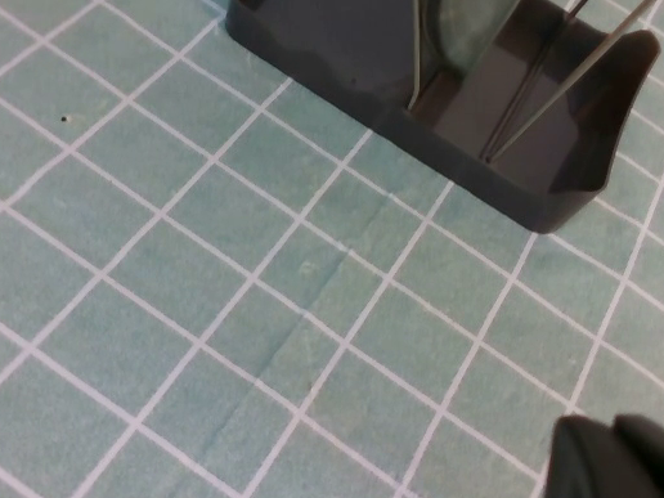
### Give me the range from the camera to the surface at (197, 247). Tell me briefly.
The depth at the surface at (197, 247) is 328 mm.

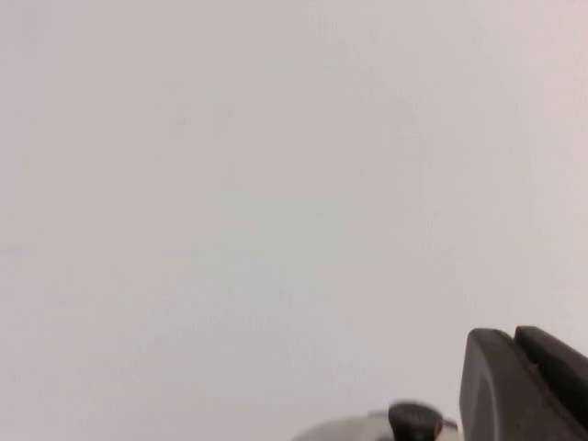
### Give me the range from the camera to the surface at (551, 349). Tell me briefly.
The depth at the surface at (551, 349) is 98 mm.

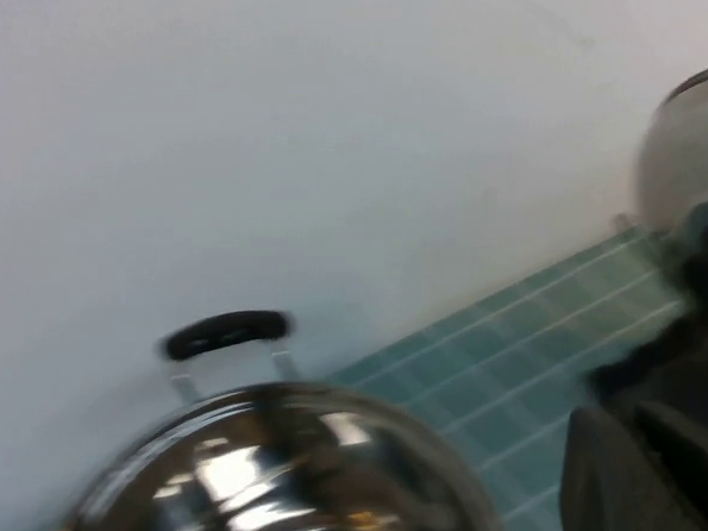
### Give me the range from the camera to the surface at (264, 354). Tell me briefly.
The depth at the surface at (264, 354) is 586 mm.

